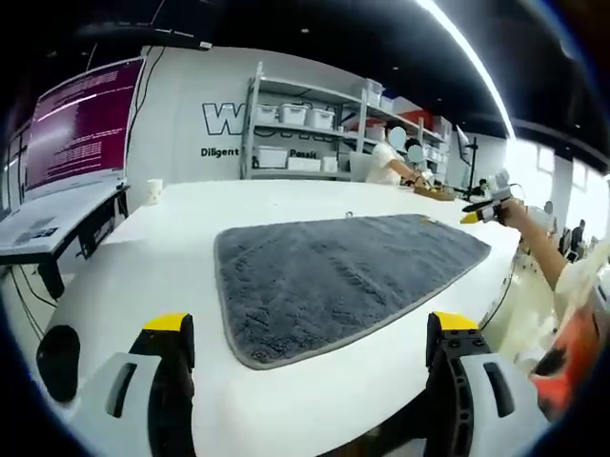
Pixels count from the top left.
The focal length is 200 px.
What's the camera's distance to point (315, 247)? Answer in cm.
36.5 cm from the camera.
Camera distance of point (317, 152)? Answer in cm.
Depth: 307.5 cm.
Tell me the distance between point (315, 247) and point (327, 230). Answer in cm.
approx 9.1 cm
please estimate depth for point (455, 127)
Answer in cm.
Around 428.6 cm.
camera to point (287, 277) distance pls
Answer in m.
That's 0.267 m.
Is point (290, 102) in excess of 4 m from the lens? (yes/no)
no
